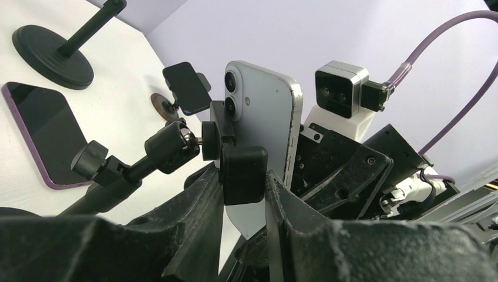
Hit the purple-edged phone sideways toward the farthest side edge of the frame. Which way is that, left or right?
Right
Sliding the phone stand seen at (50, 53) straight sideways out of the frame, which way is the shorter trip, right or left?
Left
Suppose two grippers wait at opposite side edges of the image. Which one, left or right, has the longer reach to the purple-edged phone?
Right
